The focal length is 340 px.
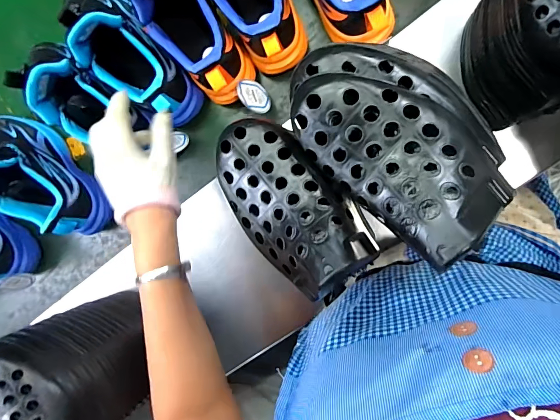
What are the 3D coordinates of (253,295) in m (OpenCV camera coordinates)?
(-0.038, 0.123, 0.501)

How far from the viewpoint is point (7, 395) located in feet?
1.105

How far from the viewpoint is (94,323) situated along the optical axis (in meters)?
0.416

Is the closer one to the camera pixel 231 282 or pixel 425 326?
pixel 425 326

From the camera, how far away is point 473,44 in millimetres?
363

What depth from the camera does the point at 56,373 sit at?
0.356 meters

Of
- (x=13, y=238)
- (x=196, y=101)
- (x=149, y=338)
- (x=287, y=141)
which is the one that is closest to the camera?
(x=287, y=141)

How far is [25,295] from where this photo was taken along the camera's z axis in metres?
0.585

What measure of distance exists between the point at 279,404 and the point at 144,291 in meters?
0.175

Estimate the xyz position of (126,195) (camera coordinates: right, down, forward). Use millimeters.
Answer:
(-149, -14, 341)

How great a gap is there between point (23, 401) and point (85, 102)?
1.073 feet

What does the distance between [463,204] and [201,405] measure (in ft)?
1.054

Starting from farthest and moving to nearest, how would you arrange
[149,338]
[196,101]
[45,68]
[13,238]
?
[13,238] > [196,101] > [45,68] > [149,338]

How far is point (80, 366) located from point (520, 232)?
511 mm

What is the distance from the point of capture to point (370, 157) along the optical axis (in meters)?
0.209

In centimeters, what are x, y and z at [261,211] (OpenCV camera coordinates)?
(-1.3, 0.1, 25.4)

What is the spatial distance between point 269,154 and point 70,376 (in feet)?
1.039

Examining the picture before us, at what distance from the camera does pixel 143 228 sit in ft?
1.112

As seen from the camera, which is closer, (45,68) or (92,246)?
(45,68)

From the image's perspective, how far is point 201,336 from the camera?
1.231 ft

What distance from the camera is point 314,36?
0.457 meters

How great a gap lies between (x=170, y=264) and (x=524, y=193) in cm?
44.6
